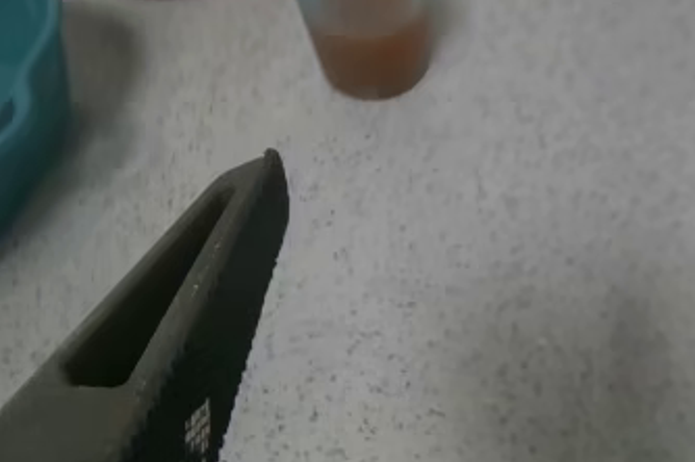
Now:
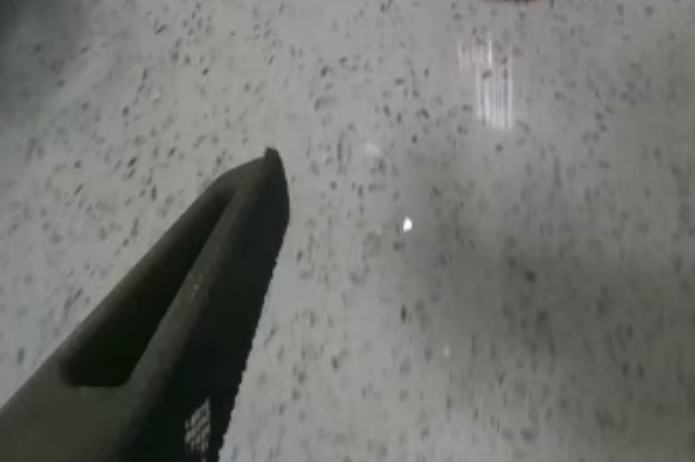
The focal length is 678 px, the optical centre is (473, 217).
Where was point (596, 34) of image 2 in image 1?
[423, 112]
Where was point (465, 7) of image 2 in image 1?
[352, 105]
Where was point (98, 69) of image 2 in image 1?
[145, 158]
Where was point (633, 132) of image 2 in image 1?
[448, 155]
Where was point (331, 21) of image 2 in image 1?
[280, 121]
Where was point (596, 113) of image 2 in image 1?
[428, 148]
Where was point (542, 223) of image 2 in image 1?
[405, 203]
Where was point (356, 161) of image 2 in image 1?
[301, 186]
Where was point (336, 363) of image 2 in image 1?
[299, 286]
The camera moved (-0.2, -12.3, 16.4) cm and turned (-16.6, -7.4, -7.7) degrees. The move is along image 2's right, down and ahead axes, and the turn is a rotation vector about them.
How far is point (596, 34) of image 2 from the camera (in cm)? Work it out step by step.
Match in image 1: (423, 112)
Lens distortion: small
Corrected for the turn = (423, 112) rotated by (16.6, 7.4, 7.7) degrees = (541, -105)
Shift in y = -105 - 34 = -139 px
Pixels from centre = -105 - 217 = -322 px
Depth = (focal length · move down - pixels from centre · move ahead) / shift = (678 · (-12.3) - (-322) · 16.4) / (-139) = (-8339.4 - (-5280.8)) / (-139) = -3058.6 / (-139) = 22.0 cm
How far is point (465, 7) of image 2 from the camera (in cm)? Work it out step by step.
Match in image 1: (352, 105)
Lens distortion: small
Corrected for the turn = (352, 105) rotated by (16.6, 7.4, 7.7) degrees = (465, -121)
Shift in y = -121 - 7 = -128 px
Pixels from centre = -121 - 217 = -338 px
Depth = (focal length · move down - pixels from centre · move ahead) / shift = (678 · (-12.3) - (-338) · 16.4) / (-128) = (-8339.4 - (-5543.2)) / (-128) = -2796.2 / (-128) = 21.8 cm
